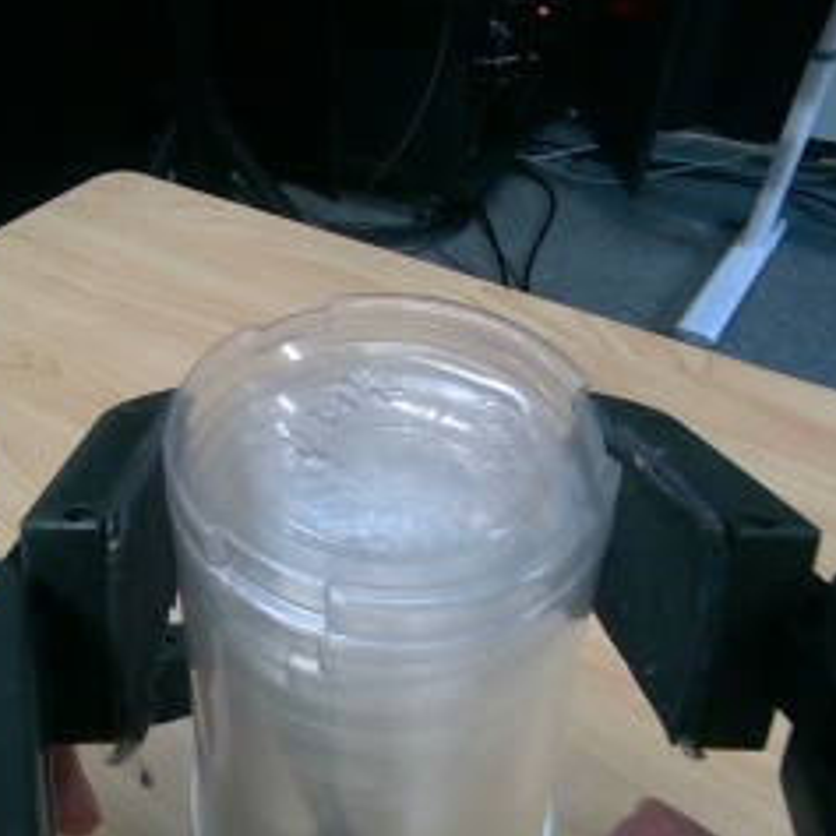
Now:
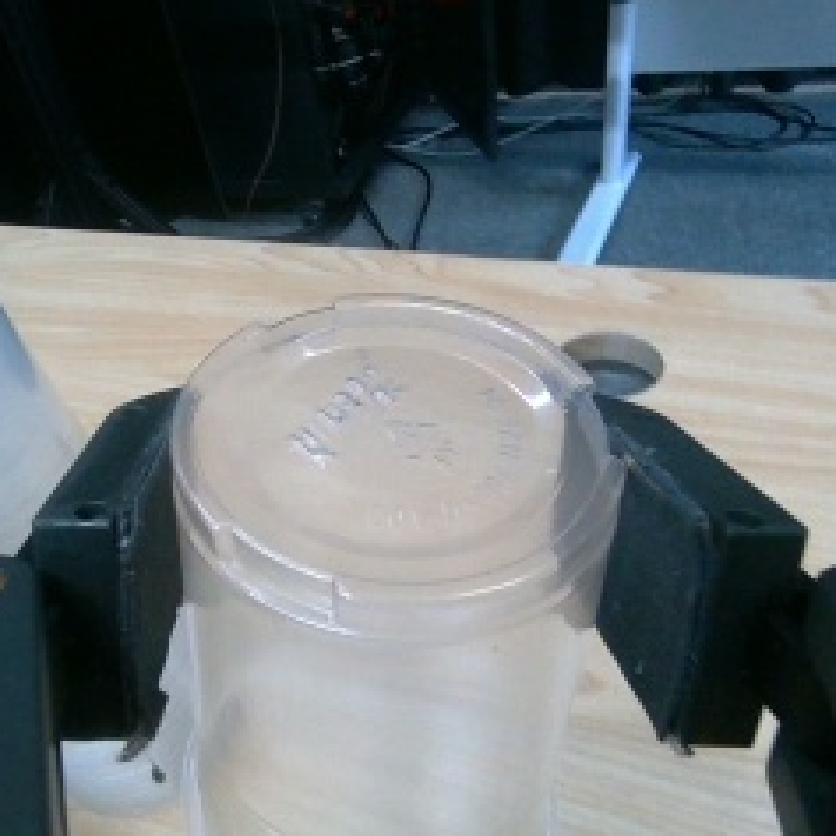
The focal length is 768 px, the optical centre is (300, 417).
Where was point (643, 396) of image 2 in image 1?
out of view
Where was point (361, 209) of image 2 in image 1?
[478, 216]
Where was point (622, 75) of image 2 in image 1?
[799, 138]
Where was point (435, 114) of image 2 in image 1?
[571, 131]
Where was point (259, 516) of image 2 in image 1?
moved
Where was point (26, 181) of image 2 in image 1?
[148, 114]
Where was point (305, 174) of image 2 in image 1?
[433, 168]
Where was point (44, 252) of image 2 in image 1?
[218, 228]
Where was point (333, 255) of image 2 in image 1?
[569, 318]
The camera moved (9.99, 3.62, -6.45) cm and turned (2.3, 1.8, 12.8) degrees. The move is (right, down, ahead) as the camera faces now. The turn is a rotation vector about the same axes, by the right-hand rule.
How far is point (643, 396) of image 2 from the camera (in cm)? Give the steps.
Same point in image 1: out of view, so can't triangulate
Depth by eye ≈ 34.4 cm
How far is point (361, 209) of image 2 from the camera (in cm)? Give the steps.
Same point in image 1: (478, 216)
Lens distortion: small
Without the rotation = (478, 216) rotated by (-2.3, -1.8, -12.8) degrees = (407, 218)
Shift in x = 407 − 361 = 46 px
Pixels from centre = 407 − 300 = 107 px
Depth = (focal length × move right − pixels from centre × move ahead) / shift = (768 × 9.99 − 107 × (-6.45)) / 46 = (7672.32 − (-690.15)) / 46 = 8362.47 / 46 = 181.8 cm
